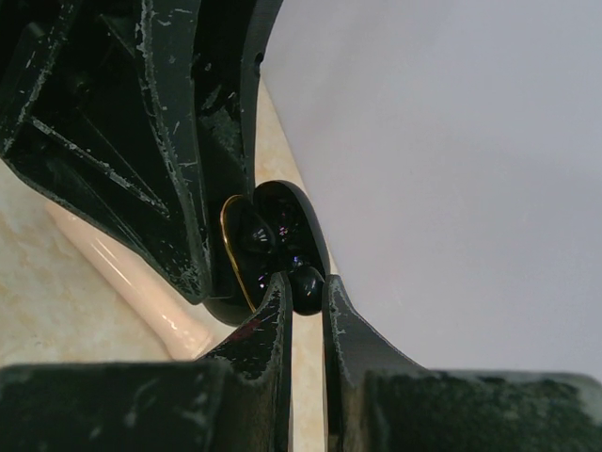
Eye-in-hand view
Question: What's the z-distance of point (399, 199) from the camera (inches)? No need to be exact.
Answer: The z-distance from the camera to point (399, 199) is 24 inches.

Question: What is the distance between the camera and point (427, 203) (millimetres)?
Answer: Point (427, 203) has a depth from the camera of 576 millimetres.

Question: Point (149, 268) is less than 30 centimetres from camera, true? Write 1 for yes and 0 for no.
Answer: 0

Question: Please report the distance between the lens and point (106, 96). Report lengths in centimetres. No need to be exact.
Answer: Point (106, 96) has a depth from the camera of 13 centimetres.

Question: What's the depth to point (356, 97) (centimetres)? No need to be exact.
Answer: From the lens, point (356, 97) is about 61 centimetres away.

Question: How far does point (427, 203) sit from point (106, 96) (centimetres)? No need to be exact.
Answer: distance from point (106, 96) to point (427, 203) is roughly 51 centimetres

